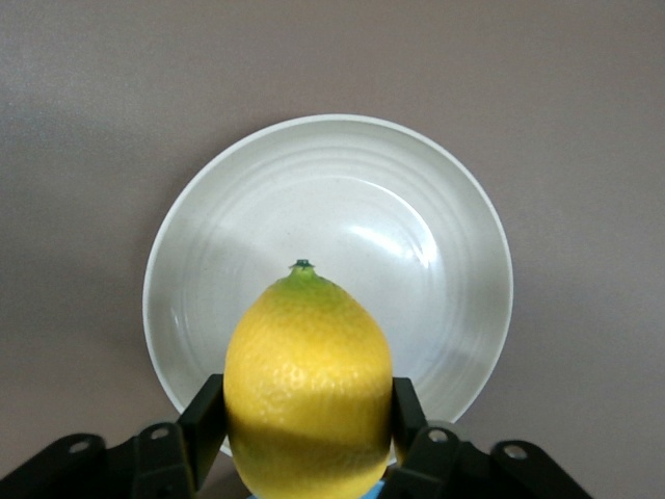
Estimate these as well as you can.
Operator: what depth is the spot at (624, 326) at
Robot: Looking through the camera, the spot at (624, 326) is about 282 millimeters away.
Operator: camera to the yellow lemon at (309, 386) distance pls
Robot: Seen from the camera, the yellow lemon at (309, 386) lies at a depth of 120 millimeters.
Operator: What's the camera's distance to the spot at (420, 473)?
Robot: From where the picture was taken, the spot at (420, 473) is about 94 millimeters away.
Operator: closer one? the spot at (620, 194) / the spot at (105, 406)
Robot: Of the spot at (620, 194) and the spot at (105, 406), nearest the camera position is the spot at (105, 406).
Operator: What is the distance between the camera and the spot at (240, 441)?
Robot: The spot at (240, 441) appears at a camera distance of 128 millimeters.
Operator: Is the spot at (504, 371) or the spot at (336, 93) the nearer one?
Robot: Looking at the spot at (504, 371) and the spot at (336, 93), what sits nearer the lens is the spot at (336, 93).
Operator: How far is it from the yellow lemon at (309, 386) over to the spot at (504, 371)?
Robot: The vector from the yellow lemon at (309, 386) to the spot at (504, 371) has a length of 196 millimeters.
